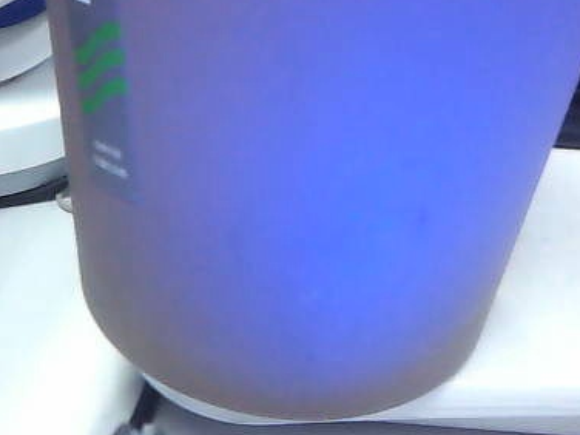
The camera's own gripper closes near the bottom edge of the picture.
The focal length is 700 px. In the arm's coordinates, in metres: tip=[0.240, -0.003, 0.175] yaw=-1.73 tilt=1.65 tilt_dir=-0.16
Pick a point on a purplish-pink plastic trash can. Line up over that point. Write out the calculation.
Purplish-pink plastic trash can: at (318, 73)
Spot straight below the gripper: below the picture
Offset right in the picture ≈ 0.034 m
Offset up in the picture ≈ 0.090 m
Picture right, in the arm's axes = (cos(yaw), sin(yaw)) = (cos(-1.73), sin(-1.73)) = (-0.159, -0.987)
Picture up, in the arm's axes = (-sin(yaw), cos(yaw)) = (0.987, -0.159)
Move = offset right × picture right + offset up × picture up = 0.034 × (-0.159, -0.987) + 0.090 × (0.987, -0.159) = (0.083, -0.048) m
New position = tip + move = (0.240, -0.003) + (0.083, -0.048) = (0.323, -0.051) m
Length of the move = √(0.083² + (-0.048)²) = 0.096 m
Lined up before moving (within 0.02 m)? 0.096 ≥ 0.02, so no
